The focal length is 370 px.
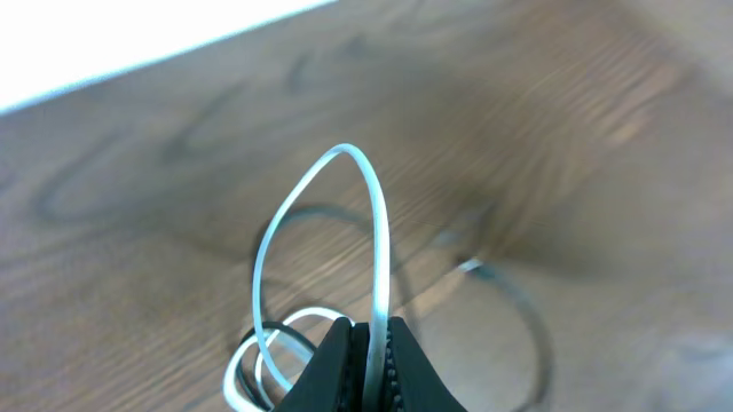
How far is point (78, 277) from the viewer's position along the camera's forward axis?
0.269 metres

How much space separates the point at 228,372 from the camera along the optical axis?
0.876ft

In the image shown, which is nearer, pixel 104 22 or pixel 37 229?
pixel 37 229

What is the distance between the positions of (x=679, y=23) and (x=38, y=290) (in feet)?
2.728

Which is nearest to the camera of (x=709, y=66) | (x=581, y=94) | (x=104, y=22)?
(x=104, y=22)

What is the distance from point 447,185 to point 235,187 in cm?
20.1

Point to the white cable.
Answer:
[379,235]

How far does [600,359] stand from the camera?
1.102ft

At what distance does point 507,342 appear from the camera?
0.322 metres

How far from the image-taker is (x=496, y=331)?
324 millimetres

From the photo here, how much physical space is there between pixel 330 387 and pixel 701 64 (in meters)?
0.756

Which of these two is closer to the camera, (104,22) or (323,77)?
(104,22)

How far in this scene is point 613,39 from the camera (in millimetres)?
541

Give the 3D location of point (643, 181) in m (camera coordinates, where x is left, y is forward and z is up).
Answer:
(-0.326, 0.439, 0.030)

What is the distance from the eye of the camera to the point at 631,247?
15.55 inches

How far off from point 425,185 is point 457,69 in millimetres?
169

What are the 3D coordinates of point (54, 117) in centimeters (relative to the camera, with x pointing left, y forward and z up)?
(26.6, 31.1, 7.6)

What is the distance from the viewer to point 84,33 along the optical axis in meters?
0.298
